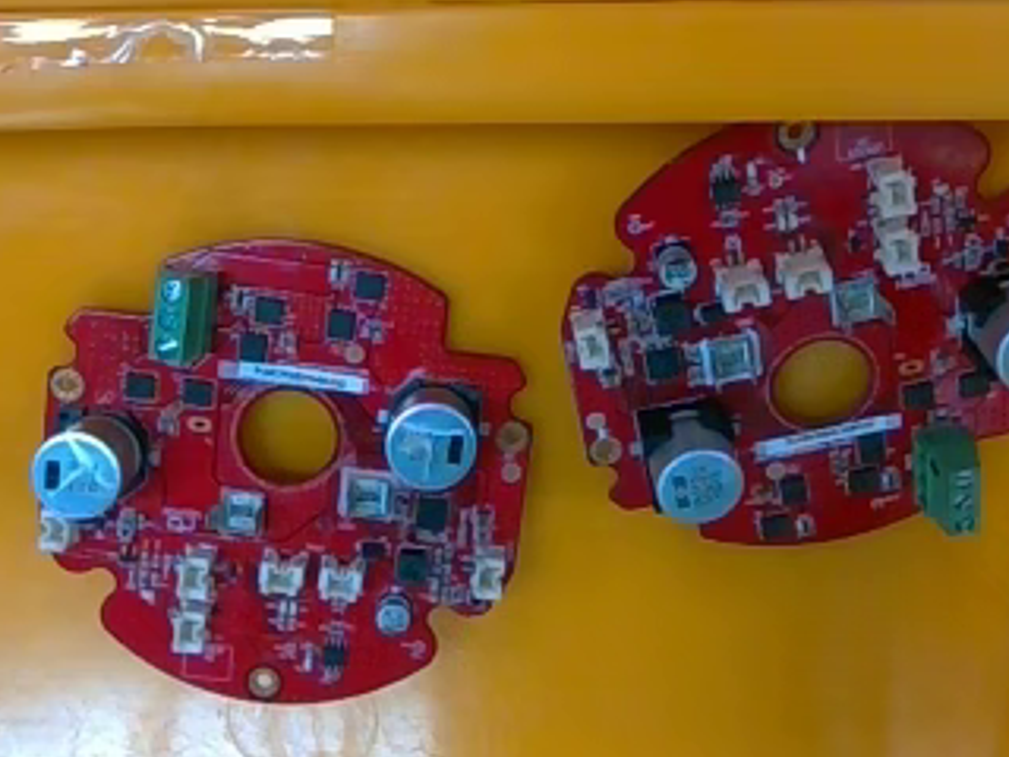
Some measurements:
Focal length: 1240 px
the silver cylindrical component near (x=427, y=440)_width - 1.6 cm
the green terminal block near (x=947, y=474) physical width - 1.1 cm
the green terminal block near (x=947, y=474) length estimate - 2.0 cm
